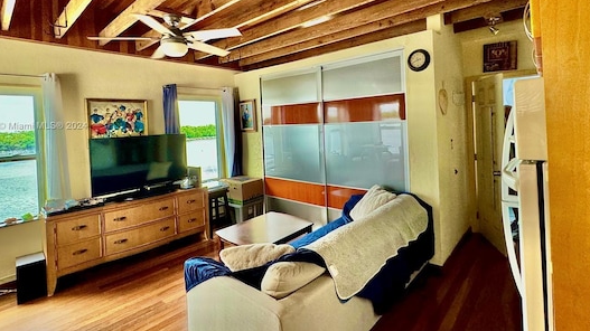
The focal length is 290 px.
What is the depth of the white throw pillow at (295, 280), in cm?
151.7
